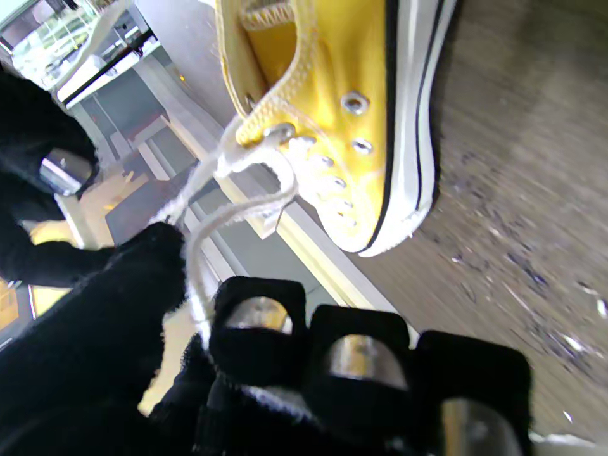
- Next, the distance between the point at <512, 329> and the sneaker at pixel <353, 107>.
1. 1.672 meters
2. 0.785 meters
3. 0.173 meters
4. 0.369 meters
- 3
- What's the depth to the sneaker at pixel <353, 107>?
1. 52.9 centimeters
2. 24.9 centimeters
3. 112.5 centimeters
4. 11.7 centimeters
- 4
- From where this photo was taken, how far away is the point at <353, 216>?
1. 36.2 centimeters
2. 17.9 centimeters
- 2
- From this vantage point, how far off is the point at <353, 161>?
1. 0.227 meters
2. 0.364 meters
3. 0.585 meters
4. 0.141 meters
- 4
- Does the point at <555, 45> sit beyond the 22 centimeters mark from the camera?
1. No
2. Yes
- 1
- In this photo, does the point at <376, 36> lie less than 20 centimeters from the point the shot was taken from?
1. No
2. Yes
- 2
